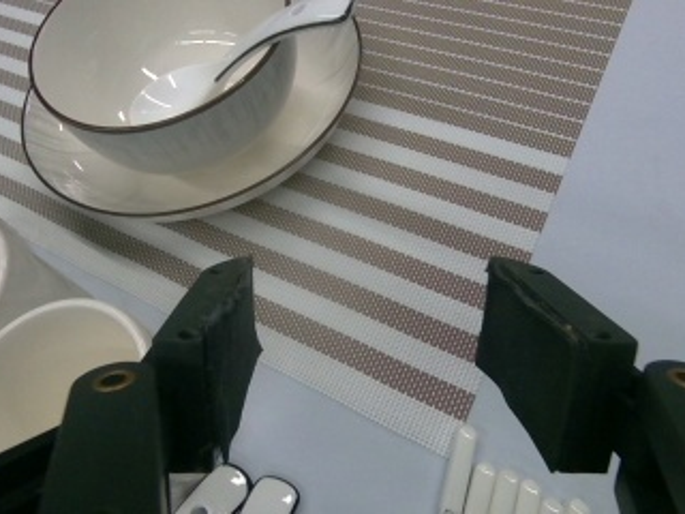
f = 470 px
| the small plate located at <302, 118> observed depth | 25.5 centimeters |
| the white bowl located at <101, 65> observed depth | 22.4 centimeters |
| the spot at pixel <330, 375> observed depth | 19.0 centimeters |
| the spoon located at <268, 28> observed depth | 17.6 centimeters |
